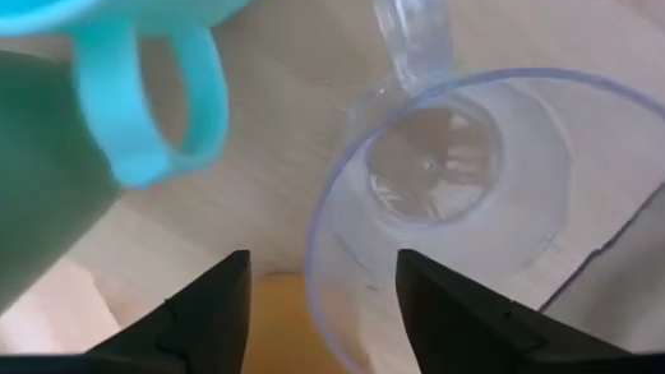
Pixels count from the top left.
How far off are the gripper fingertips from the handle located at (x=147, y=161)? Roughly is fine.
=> 2 inches
